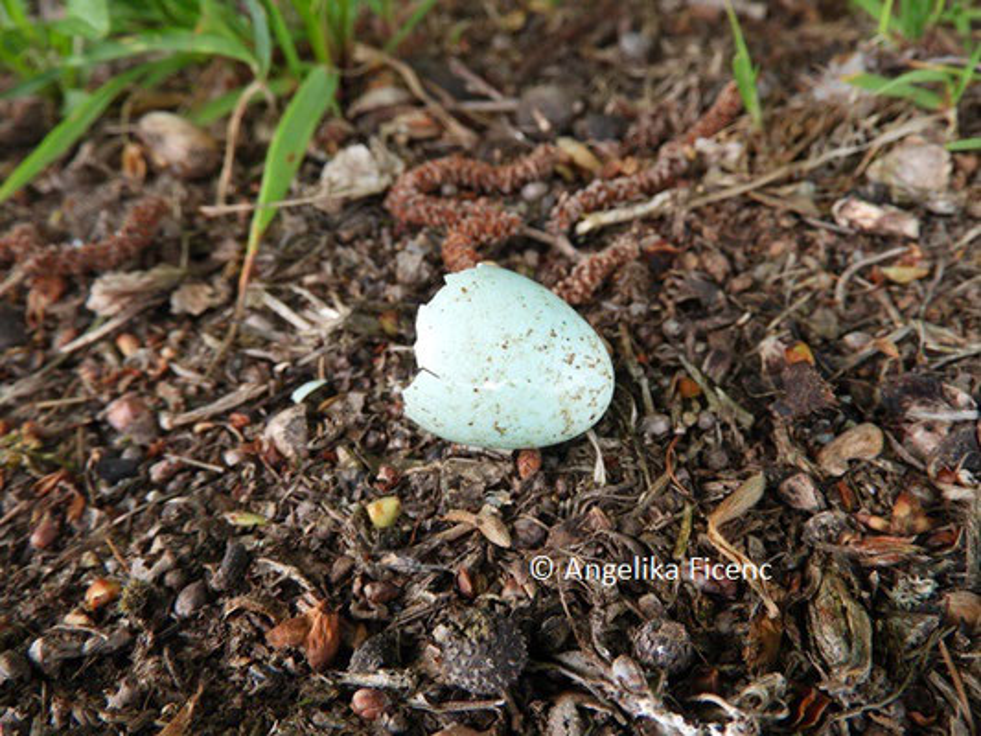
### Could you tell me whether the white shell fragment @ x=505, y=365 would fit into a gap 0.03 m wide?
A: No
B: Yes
B: Yes

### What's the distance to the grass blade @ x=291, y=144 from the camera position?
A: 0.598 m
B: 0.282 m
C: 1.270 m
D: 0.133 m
D: 0.133 m

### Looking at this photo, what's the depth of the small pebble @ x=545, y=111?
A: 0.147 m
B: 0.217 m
A: 0.147 m

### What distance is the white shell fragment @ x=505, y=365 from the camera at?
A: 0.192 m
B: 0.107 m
B: 0.107 m

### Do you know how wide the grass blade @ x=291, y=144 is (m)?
0.005 m

